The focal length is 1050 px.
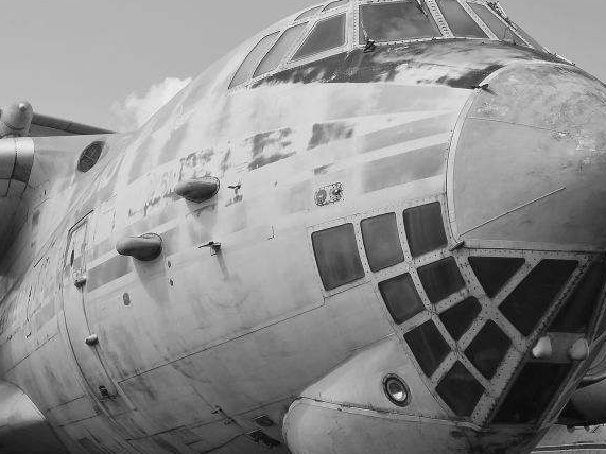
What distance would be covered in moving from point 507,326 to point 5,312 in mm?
6346

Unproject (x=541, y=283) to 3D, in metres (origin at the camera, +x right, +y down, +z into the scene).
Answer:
(1.04, 0.25, 4.52)

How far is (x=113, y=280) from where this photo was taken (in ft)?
22.2

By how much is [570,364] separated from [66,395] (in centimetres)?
434

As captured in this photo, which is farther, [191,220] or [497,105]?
[191,220]

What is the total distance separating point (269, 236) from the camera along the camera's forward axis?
5.39 meters

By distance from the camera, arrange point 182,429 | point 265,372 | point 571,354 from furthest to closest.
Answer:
point 182,429 → point 265,372 → point 571,354

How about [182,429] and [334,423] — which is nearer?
[334,423]

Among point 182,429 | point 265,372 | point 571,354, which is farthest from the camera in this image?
point 182,429

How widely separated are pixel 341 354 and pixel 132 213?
2.15 meters

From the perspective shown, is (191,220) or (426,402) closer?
(426,402)

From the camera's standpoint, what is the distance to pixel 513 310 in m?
4.56

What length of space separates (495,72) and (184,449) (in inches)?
131

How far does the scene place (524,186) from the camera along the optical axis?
445cm

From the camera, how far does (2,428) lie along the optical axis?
8.94 m

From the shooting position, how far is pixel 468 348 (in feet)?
15.3

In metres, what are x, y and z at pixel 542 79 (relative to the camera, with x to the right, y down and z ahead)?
(1.10, -0.68, 4.81)

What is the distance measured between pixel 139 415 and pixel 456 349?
2.91 meters

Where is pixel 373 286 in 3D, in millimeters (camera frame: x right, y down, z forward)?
(329, 281, 4892)

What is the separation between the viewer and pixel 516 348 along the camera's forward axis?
4628 mm

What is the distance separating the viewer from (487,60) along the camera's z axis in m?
5.10

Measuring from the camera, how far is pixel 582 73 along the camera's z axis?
197 inches

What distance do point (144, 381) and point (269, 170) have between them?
180 centimetres
